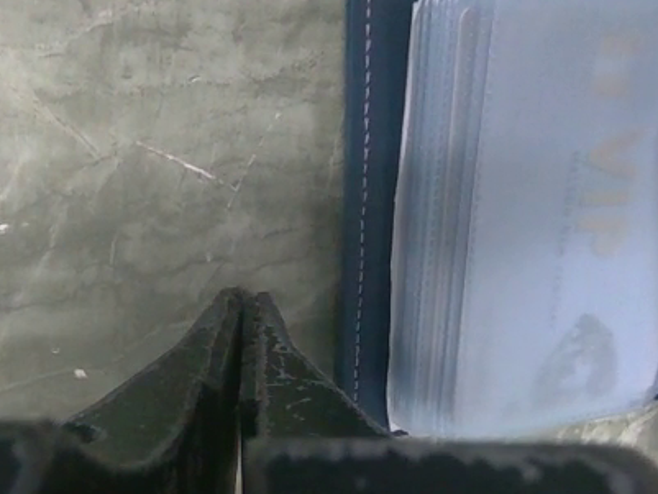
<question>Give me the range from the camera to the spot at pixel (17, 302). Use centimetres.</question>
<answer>~14.0 cm</answer>
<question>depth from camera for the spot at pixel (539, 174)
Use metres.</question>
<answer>~0.140 m</answer>
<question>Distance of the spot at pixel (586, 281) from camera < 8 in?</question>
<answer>yes</answer>
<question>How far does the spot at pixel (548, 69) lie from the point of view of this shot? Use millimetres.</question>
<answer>~133 mm</answer>
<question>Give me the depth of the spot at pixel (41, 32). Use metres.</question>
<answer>~0.123 m</answer>
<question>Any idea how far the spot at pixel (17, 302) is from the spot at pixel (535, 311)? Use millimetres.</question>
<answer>~107 mm</answer>
